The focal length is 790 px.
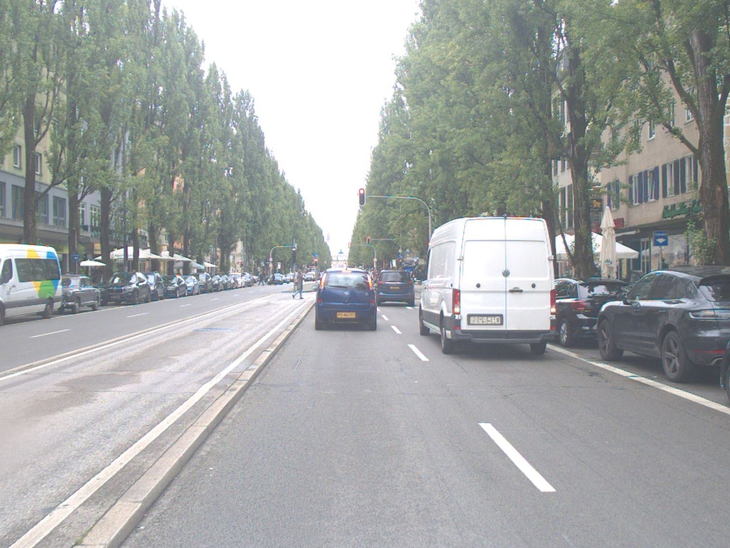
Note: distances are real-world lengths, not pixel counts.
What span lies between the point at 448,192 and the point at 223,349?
156 feet

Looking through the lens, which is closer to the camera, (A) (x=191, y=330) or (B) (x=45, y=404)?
(B) (x=45, y=404)

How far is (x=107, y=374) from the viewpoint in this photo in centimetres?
1097

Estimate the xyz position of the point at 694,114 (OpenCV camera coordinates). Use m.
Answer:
(9.01, -4.16, 21.55)

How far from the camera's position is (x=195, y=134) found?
3009 inches

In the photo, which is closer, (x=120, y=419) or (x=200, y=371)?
(x=120, y=419)

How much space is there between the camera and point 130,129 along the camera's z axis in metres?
55.8

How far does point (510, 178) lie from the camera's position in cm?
3783

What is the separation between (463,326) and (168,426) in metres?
7.73

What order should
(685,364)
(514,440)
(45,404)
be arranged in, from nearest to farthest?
1. (514,440)
2. (45,404)
3. (685,364)

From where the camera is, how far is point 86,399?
8712mm

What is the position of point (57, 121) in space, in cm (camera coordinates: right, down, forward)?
(-1939, -915, 4968)

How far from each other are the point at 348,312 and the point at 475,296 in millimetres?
6958

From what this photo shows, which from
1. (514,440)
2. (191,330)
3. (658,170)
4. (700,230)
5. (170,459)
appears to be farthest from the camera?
(658,170)

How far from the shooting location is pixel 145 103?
62.9 meters

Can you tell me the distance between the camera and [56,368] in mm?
11889

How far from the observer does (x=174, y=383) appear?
33.2 feet

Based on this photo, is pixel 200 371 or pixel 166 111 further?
pixel 166 111

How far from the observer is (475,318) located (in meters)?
14.2

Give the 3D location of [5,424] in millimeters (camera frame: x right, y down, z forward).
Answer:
(-3376, 1345, 7398)

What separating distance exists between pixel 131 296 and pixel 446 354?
1136 inches

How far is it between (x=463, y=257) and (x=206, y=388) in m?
6.23

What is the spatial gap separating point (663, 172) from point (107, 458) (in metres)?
39.5
